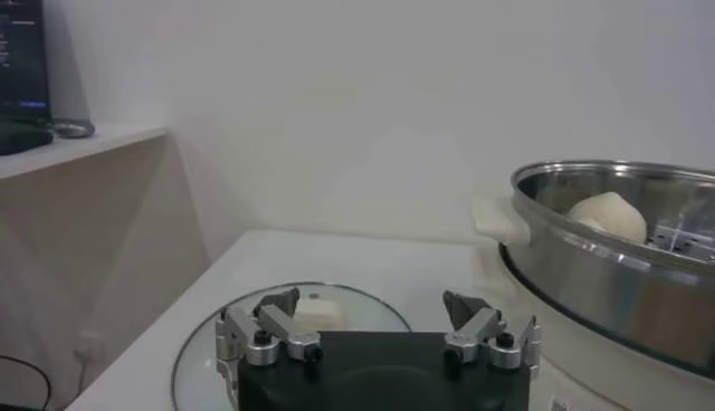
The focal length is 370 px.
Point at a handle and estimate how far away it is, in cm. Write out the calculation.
Position in the image: (499, 225)
Opposite edges: (474, 221), (525, 221)
Size in pixels = 525 − 474 = 51 px
Physical size ≈ 4.2 cm
Depth = focal length × physical size / size in pixels = 370 × 4.2 / 51 = 30.5 cm
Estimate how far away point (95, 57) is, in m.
0.711
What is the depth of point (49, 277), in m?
0.925
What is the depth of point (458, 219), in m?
0.708
